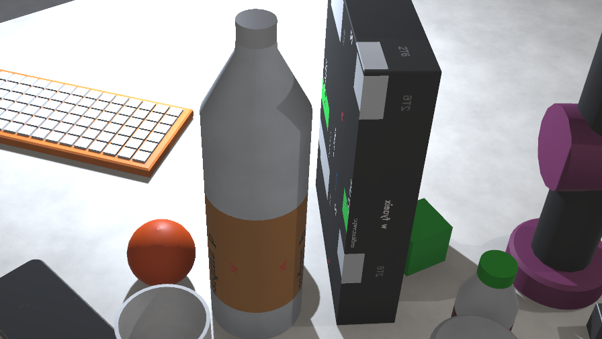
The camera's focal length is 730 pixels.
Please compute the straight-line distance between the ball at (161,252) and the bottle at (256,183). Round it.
17 centimeters

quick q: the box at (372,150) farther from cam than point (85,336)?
No

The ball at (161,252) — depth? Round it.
69 centimeters

